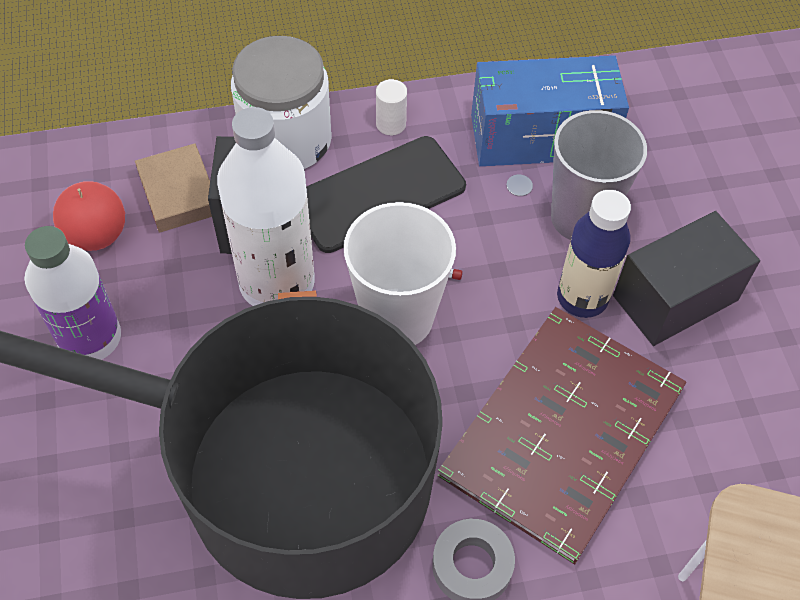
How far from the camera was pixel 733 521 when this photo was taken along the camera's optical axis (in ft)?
2.208

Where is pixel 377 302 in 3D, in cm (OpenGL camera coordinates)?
(-1.8, -0.2, -83.4)

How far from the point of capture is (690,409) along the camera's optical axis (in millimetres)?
887

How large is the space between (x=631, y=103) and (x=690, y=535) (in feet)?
1.464

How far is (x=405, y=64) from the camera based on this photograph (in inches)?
87.31

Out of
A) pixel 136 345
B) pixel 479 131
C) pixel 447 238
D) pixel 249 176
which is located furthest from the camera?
pixel 479 131

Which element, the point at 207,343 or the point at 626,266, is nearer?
the point at 207,343

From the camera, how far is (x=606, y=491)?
835 mm

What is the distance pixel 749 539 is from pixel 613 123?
1.305 feet

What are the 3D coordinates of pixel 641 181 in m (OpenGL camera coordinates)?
(0.230, 0.113, -1.012)

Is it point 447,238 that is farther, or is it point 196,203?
point 196,203

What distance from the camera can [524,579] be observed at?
810mm

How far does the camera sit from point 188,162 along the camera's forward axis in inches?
38.93

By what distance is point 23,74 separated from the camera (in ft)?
7.169

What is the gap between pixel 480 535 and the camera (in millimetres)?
808

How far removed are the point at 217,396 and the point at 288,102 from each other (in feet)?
0.871

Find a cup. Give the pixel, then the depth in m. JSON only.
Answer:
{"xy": [400, 264], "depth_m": 0.914}

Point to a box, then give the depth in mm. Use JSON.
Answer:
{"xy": [175, 187], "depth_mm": 973}

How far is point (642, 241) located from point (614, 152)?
0.294 ft
